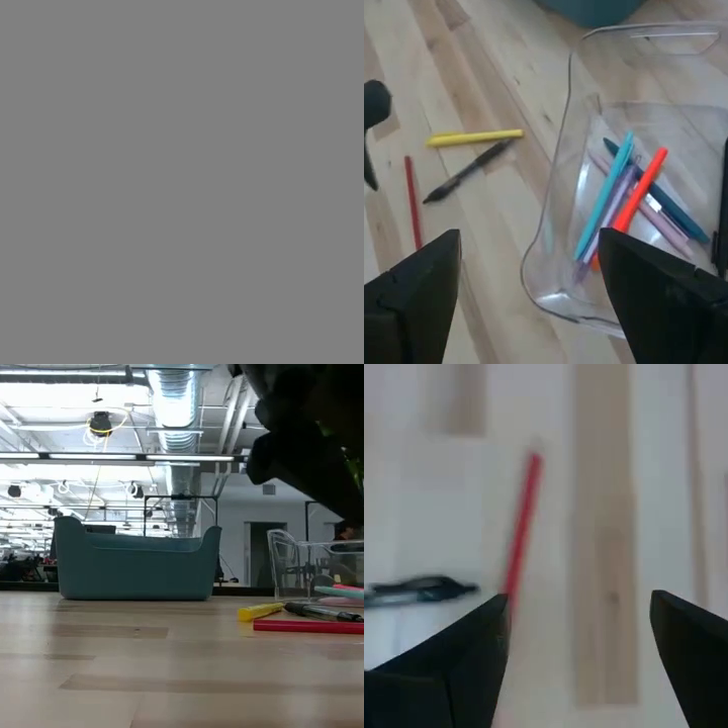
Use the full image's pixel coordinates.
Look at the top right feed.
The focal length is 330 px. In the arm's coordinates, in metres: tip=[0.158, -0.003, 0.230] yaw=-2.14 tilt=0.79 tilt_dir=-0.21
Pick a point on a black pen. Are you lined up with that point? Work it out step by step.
Black pen: at (467, 172)
Spot straight below the gripper: (592, 287)
Error right in the picture ~ -0.141 m
Error up in the picture ~ 0.145 m
Picture right, in the arm's axes = (cos(yaw), sin(yaw)) = (cos(-2.14), sin(-2.14)) = (-0.539, -0.842)
Picture up, in the arm's axes = (-sin(yaw), cos(yaw)) = (0.842, -0.539)
Move = error right * picture right + error up * picture up = -0.141 * (-0.539, -0.842) + 0.145 * (0.842, -0.539) = (0.198, 0.041) m
Target = tip + move = (0.158, -0.003) + (0.198, 0.041) = (0.356, 0.038) m
Distance to move = sqrt(0.198**2 + 0.041**2) = 0.202 m
Lined up (within 0.02 m)? 0.202 >= 0.02, so no
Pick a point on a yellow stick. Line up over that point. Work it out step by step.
Yellow stick: at (474, 137)
Spot straight below the gripper: (592, 287)
Error right in the picture ~ -0.130 m
Error up in the picture ~ 0.191 m
Picture right, in the arm's axes = (cos(yaw), sin(yaw)) = (cos(-2.14), sin(-2.14)) = (-0.539, -0.842)
Picture up, in the arm's axes = (-sin(yaw), cos(yaw)) = (0.842, -0.539)
Move = error right * picture right + error up * picture up = -0.130 * (-0.539, -0.842) + 0.191 * (0.842, -0.539) = (0.231, 0.007) m
Target = tip + move = (0.158, -0.003) + (0.231, 0.007) = (0.389, 0.004) m
Distance to move = sqrt(0.231**2 + 0.007**2) = 0.231 m
Already lined up (within 0.02 m)? 0.231 >= 0.02, so no
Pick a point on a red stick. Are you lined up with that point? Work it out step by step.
Red stick: at (411, 202)
Spot straight below the gripper: (592, 287)
Error right in the picture ~ -0.221 m
Error up in the picture ~ 0.113 m
Picture right, in the arm's axes = (cos(yaw), sin(yaw)) = (cos(-2.14), sin(-2.14)) = (-0.539, -0.842)
Picture up, in the arm's axes = (-sin(yaw), cos(yaw)) = (0.842, -0.539)
Move = error right * picture right + error up * picture up = -0.221 * (-0.539, -0.842) + 0.113 * (0.842, -0.539) = (0.214, 0.125) m
Target = tip + move = (0.158, -0.003) + (0.214, 0.125) = (0.372, 0.122) m
Distance to move = sqrt(0.214**2 + 0.125**2) = 0.248 m
Lined up (within 0.02 m)? 0.248 >= 0.02, so no
